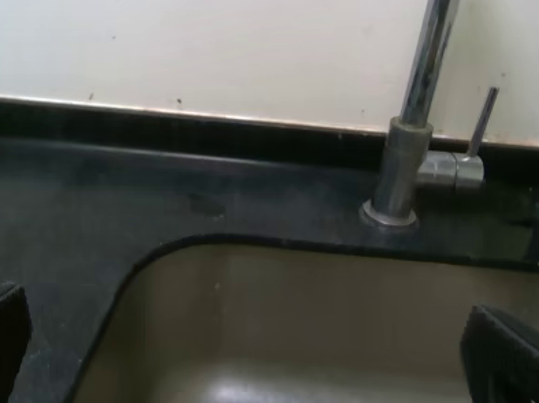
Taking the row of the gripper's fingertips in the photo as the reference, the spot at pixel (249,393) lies below it.
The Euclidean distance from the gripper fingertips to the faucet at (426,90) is 32.6 cm.
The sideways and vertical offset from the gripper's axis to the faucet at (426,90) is 14.4 cm right and 4.8 cm down.
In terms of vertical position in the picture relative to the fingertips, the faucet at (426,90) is further up.
